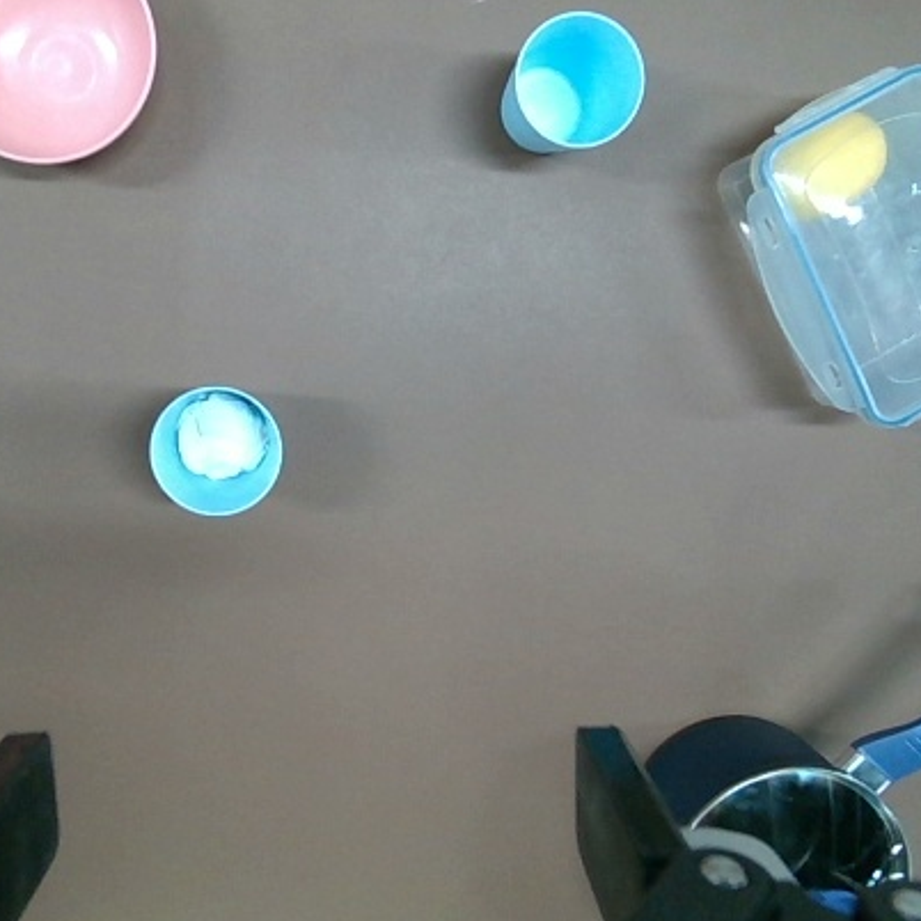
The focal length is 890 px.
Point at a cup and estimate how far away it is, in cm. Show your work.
Pixel: (578, 83)
Opposite edges: (573, 12), (573, 150)
Span in the image = 150 - 12 = 138 px
Real span ~ 8.4 cm
Distance from the camera = focal length * real span / span in the image = 890 * 8.4 / 138 = 54.2 cm
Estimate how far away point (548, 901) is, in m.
0.669
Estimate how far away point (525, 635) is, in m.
0.636
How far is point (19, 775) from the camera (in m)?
0.134
